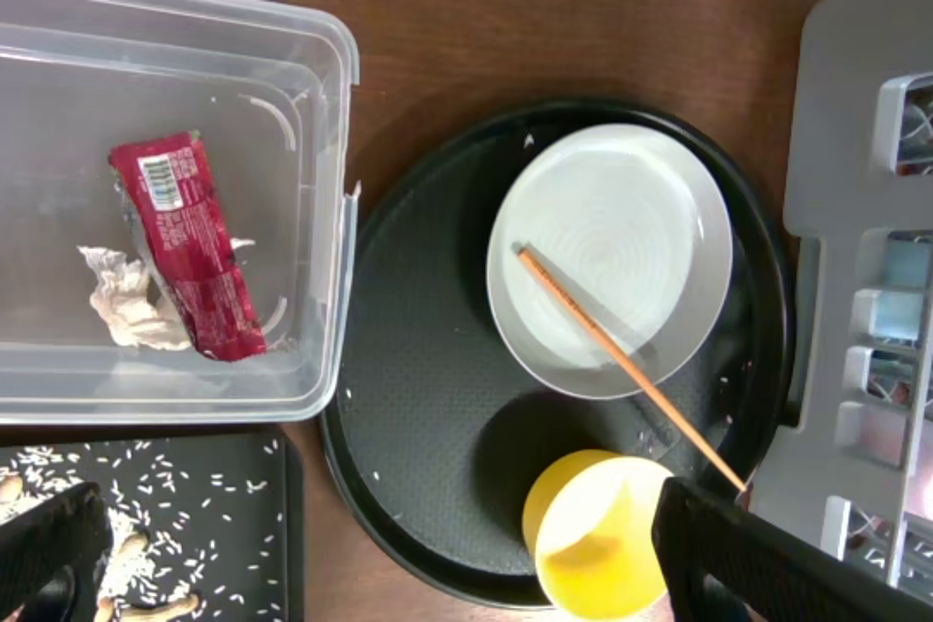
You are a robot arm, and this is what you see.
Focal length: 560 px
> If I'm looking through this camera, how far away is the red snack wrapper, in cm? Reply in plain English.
Approximately 31.4 cm.
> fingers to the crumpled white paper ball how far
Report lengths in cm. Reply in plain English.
26.6 cm, roughly.
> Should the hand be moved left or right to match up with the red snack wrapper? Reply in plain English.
Should be left.
